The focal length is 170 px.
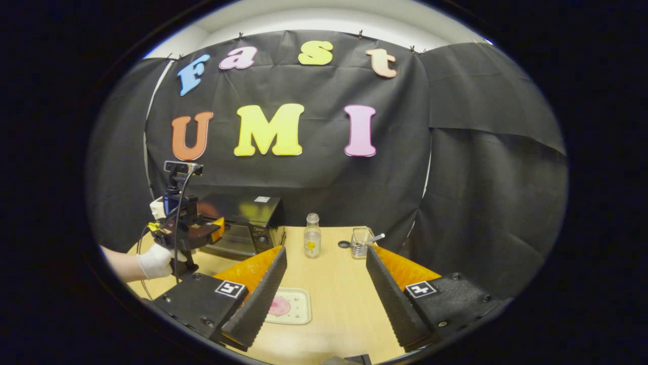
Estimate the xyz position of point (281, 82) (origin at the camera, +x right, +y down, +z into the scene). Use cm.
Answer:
(-23.4, -63.6, 67.8)

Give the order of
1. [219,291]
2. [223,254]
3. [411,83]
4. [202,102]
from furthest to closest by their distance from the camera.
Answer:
1. [411,83]
2. [202,102]
3. [223,254]
4. [219,291]

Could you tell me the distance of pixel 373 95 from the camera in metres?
0.739

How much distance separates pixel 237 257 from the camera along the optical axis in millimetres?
463

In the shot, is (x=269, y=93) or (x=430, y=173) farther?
(x=430, y=173)

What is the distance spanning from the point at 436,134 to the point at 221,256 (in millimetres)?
1282

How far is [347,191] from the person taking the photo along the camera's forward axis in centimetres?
85.3

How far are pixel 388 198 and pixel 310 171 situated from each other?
0.479 metres

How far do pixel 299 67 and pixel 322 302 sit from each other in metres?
1.171

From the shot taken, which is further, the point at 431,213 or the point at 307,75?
the point at 431,213

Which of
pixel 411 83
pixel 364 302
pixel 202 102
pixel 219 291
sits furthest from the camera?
pixel 411 83

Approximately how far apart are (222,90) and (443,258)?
158.6 cm

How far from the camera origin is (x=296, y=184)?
823 mm

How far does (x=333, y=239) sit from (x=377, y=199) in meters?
0.374

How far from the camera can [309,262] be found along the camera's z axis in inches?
20.41

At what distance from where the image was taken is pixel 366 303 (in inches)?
13.00

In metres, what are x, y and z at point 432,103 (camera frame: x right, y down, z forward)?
(0.691, -0.601, 0.730)

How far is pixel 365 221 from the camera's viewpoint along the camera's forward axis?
35.69 inches

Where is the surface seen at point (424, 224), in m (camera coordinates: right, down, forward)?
(0.619, 0.266, 0.843)

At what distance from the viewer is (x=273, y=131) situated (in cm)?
74.7

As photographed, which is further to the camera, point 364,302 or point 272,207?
point 272,207

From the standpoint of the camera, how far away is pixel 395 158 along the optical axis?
0.832 metres

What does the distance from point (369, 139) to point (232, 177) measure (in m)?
0.757
